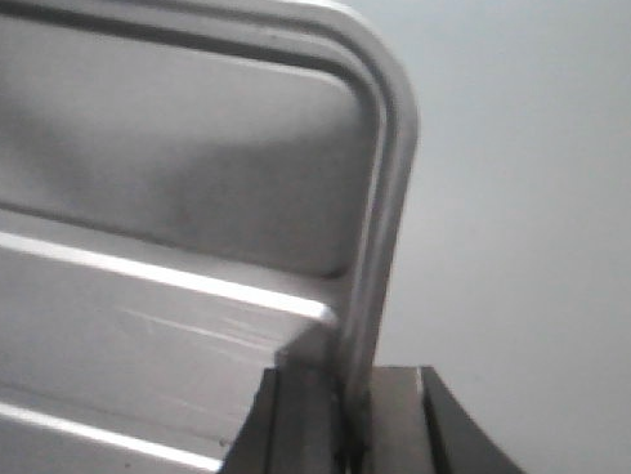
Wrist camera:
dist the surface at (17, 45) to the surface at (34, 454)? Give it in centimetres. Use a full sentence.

The surface at (34, 454) lies at a distance from the surface at (17, 45) of about 8.7 cm.

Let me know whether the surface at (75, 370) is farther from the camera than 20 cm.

no

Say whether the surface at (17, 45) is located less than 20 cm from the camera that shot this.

yes

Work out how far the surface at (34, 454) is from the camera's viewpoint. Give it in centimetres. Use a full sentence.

Seen from the camera, the surface at (34, 454) lies at a depth of 14.5 cm.

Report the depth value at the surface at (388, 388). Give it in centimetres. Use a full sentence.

From the viewpoint of this photo, the surface at (388, 388) is 10.4 cm away.

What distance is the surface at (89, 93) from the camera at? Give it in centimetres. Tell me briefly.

The camera depth at the surface at (89, 93) is 12.0 cm.

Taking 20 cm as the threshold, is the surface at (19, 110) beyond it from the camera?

no

